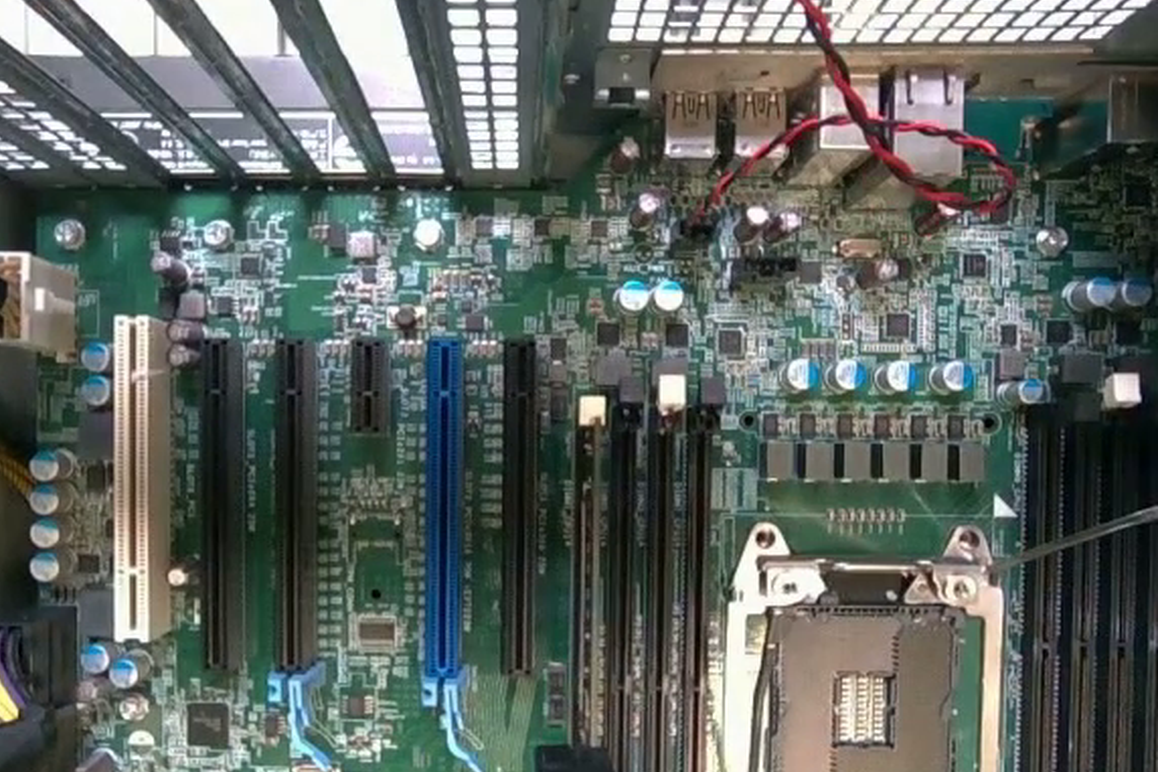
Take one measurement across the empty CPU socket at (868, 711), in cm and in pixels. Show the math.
True size ≈ 4.8 cm
Edges: (776, 711), (948, 711)
Size in the image = 948 − 776 = 172 px
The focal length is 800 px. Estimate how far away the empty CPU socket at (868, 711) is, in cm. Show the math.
Distance from the camera = focal length × true size / size in the image = 800 × 4.8 / 172 = 22.3 cm
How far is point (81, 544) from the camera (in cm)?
22.2
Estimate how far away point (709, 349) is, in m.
0.22
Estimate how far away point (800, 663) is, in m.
0.22
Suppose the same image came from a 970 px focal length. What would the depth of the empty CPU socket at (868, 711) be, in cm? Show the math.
Distance from the camera = focal length × true size / size in the image = 970 × 4.8 / 172 = 27.1 cm
